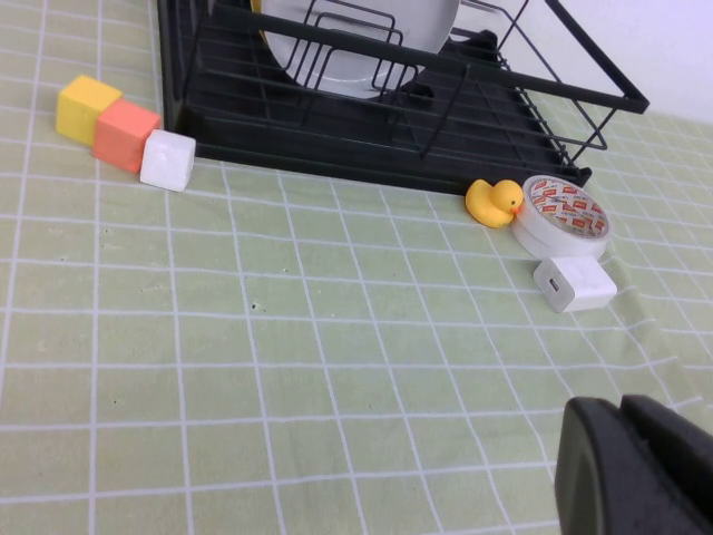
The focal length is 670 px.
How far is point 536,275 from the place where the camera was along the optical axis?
1.943ft

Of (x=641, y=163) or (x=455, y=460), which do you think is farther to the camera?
(x=641, y=163)

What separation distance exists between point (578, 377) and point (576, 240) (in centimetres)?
13.5

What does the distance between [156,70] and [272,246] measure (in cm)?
23.0

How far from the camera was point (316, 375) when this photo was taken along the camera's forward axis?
0.44m

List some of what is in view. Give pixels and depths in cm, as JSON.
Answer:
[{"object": "plate", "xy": [430, 22], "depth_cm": 66.2}]

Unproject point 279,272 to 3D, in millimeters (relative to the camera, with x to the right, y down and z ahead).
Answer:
(-54, -3, 494)

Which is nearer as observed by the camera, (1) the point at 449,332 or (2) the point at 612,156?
(1) the point at 449,332

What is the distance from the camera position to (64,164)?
49.7 centimetres

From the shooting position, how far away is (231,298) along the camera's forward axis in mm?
461

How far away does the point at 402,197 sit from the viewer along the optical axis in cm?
61.5

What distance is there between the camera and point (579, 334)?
0.56 meters

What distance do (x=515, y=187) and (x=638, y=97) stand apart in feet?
0.52

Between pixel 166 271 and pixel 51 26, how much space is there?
1.006ft

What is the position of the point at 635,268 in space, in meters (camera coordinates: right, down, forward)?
(0.280, -0.009, 0.668)

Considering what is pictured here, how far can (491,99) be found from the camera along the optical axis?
779 millimetres

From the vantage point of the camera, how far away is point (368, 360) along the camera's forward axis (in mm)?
465

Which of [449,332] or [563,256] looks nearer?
[449,332]
